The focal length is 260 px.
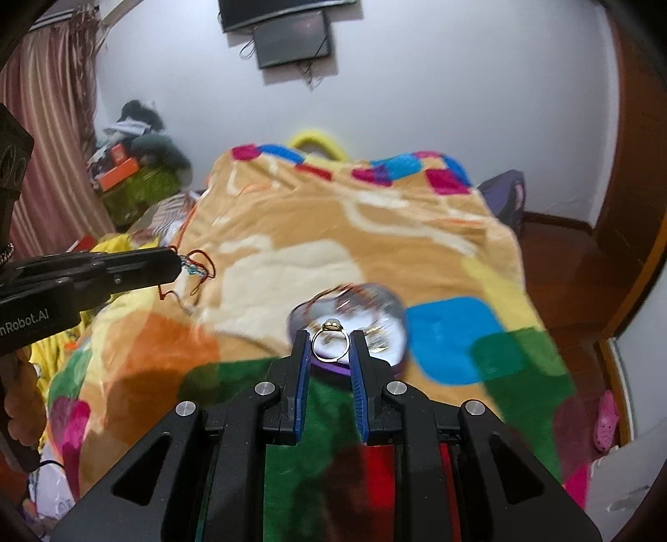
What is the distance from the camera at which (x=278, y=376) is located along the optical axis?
8.7 centimetres

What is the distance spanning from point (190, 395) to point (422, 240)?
1.068ft

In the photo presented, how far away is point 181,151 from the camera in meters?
1.426

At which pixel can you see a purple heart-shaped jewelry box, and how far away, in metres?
(375, 309), 0.223 metres

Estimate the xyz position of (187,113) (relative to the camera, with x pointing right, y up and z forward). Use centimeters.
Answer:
(-90.8, 106.8, 126.6)

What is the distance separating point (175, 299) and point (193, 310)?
0.026 m

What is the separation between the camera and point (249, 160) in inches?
25.21

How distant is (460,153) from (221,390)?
1521 mm

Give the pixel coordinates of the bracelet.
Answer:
[196,267]

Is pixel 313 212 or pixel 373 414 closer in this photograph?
pixel 373 414

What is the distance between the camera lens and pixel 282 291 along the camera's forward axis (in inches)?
11.37

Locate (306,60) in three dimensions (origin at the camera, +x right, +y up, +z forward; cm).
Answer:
(-9.8, 111.0, 97.8)

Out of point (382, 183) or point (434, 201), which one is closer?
point (434, 201)

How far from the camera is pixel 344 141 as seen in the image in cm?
129.8

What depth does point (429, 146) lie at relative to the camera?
1.208 meters

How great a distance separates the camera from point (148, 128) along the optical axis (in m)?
1.206

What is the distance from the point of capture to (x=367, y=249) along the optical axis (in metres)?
0.325

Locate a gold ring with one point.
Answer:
(330, 343)

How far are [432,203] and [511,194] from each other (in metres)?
0.868

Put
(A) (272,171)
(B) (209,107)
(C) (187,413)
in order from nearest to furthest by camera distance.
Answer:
(C) (187,413), (A) (272,171), (B) (209,107)
